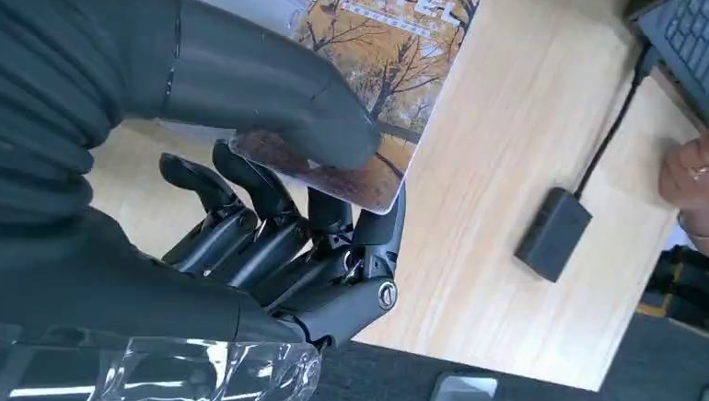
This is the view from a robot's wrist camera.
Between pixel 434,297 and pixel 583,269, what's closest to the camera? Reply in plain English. Should be pixel 434,297.
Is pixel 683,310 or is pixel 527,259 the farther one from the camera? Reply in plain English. My answer is pixel 683,310.
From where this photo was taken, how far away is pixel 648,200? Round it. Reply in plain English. 0.41 m, roughly.
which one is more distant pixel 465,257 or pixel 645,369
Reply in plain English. Pixel 645,369 is the more distant one.
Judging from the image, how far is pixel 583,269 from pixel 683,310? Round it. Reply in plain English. It's about 2.34 m.
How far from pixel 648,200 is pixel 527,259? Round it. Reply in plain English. Just about 0.20 m.
